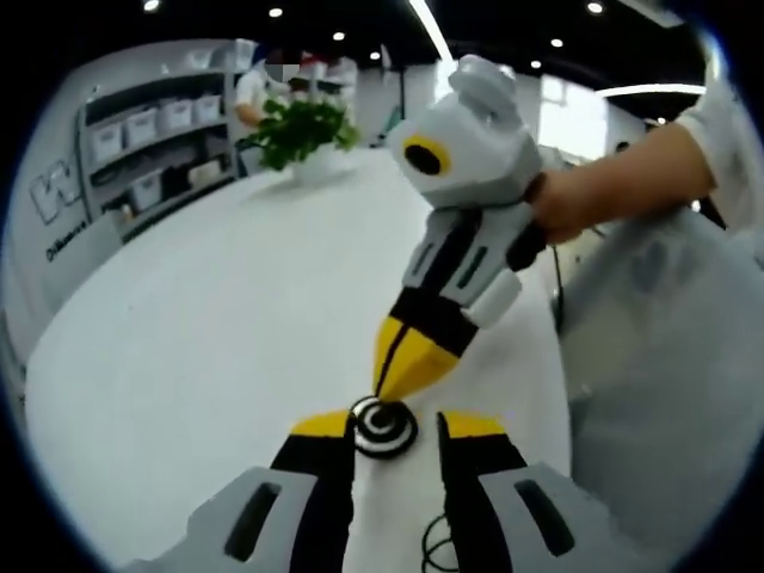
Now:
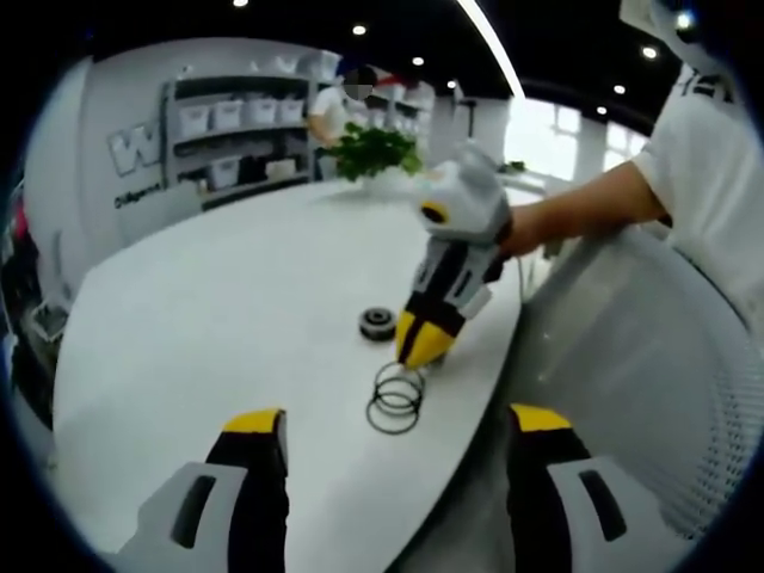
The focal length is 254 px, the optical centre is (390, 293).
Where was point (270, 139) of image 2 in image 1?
[189, 143]
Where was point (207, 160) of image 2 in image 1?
[127, 183]
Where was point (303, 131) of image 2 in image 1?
[223, 128]
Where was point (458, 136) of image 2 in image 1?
[389, 106]
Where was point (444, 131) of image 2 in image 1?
[372, 104]
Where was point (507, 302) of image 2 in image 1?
[536, 311]
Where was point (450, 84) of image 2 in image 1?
[374, 55]
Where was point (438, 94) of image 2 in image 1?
[361, 68]
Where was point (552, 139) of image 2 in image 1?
hidden
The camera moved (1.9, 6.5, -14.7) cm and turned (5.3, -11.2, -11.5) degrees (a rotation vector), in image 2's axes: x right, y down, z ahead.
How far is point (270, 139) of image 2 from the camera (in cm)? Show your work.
In image 1: (189, 143)
Lens distortion: too large to triangulate
Depth ≈ 222.0 cm
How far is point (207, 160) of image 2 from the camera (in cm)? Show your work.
In image 1: (127, 183)
Lens distortion: too large to triangulate
Depth ≈ 174.8 cm
